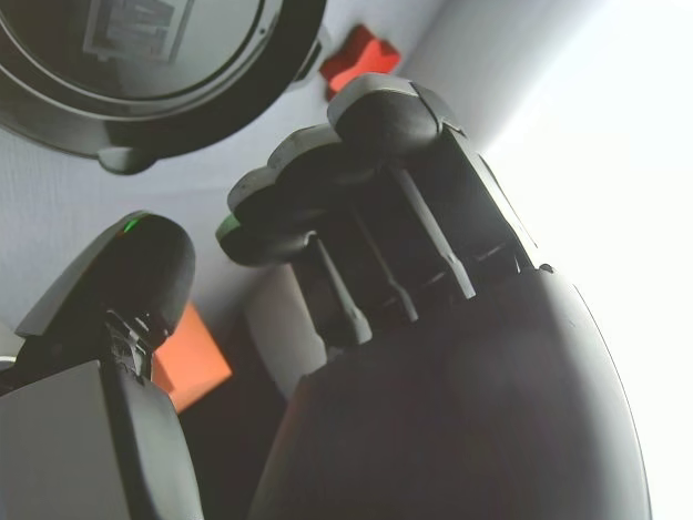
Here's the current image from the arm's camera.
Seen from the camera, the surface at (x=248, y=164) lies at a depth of 27.3cm.
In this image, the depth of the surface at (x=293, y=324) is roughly 47.8cm.
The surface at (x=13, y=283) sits 23.9cm from the camera.
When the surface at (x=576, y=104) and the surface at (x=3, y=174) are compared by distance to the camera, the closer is the surface at (x=3, y=174).
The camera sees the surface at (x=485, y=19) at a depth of 24.6cm.
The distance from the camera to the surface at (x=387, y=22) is 23.7cm.
